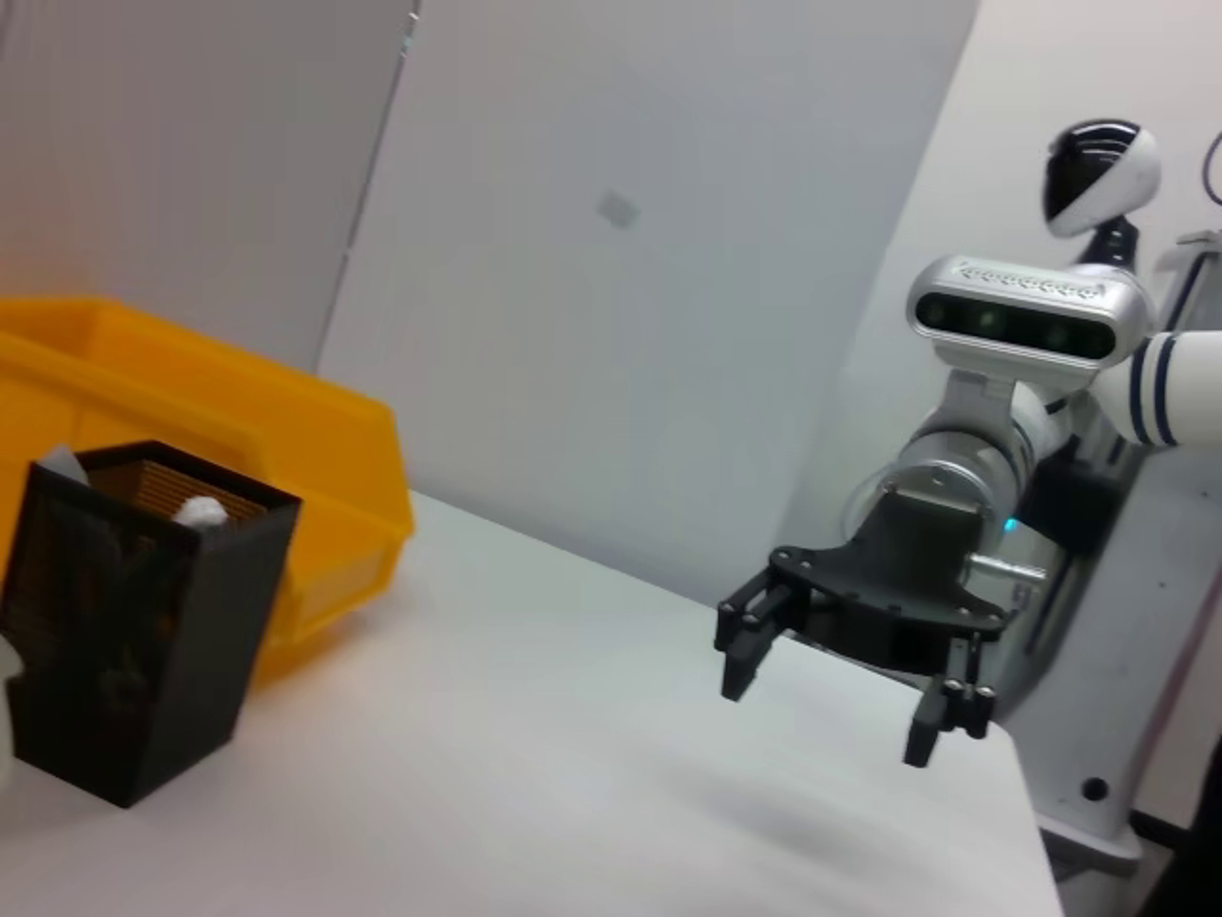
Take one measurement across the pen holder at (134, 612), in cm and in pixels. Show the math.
Physical span ≈ 13.6 cm
Opposite edges: (79, 786), (175, 450)
Span in pixels = √((175 − 79)² + (786 − 450)²) = 349 px
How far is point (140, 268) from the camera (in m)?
0.700
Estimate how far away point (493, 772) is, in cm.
53.8
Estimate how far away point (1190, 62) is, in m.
2.296
